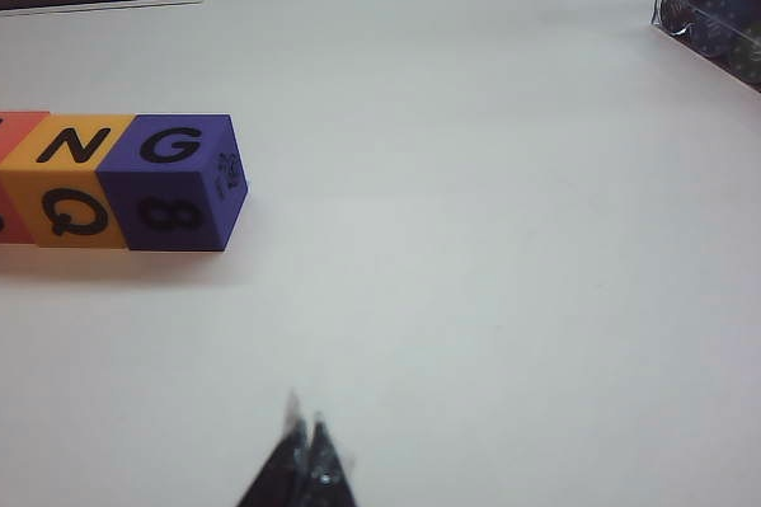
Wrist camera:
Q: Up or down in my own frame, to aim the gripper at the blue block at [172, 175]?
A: Down
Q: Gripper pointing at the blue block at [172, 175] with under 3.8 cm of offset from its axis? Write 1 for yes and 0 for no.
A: 0
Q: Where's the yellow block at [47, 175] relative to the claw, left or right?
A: Left
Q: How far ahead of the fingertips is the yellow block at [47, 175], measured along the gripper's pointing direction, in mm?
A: 177 mm
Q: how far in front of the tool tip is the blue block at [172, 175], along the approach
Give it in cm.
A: 17.2 cm
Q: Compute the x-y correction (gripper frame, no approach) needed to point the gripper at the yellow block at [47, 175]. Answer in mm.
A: Left 143 mm and down 47 mm
